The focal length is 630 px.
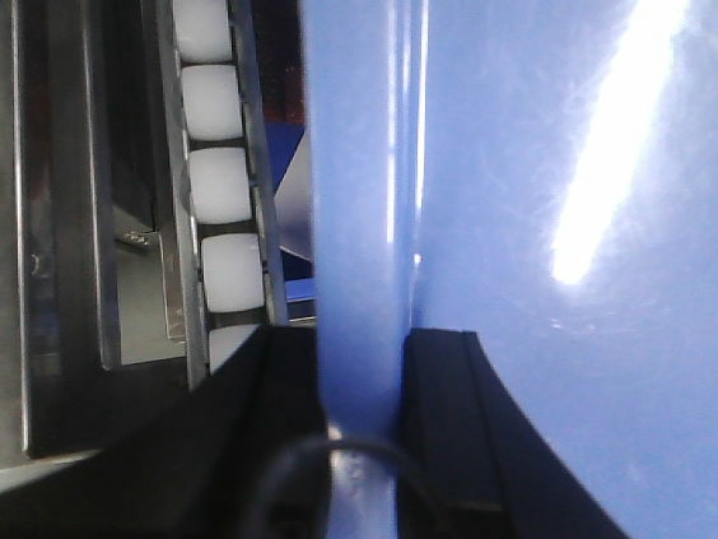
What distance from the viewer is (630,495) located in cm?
16.6

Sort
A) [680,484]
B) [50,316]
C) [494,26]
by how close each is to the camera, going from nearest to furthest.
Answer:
[494,26] < [680,484] < [50,316]

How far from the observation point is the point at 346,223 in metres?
0.091

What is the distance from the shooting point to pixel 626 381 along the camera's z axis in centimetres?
15.8

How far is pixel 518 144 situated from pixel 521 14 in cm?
2.7

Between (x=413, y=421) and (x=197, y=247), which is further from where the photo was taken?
(x=197, y=247)

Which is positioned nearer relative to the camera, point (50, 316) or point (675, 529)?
point (675, 529)

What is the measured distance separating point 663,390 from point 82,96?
8.50 inches

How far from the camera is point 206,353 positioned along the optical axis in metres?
0.238

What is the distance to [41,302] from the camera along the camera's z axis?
22.5 cm

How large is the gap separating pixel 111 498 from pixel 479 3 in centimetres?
11.4

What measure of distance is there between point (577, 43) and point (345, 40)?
0.232 ft

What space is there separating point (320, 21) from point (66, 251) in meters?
0.185

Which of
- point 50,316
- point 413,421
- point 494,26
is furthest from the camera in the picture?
point 50,316

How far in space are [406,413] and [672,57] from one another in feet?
0.321

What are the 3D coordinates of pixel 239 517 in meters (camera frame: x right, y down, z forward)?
(-0.013, 0.028, 0.072)

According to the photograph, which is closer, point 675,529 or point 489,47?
point 489,47

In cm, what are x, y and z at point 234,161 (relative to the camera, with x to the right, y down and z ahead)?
(-4.8, -4.2, 24.3)

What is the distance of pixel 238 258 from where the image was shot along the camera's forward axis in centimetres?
24.1

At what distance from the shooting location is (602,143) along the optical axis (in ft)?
0.454

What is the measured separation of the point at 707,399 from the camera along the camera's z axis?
0.161m

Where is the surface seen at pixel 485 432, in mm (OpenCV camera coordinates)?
(16, 21, 83)

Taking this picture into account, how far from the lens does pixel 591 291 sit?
0.150 m
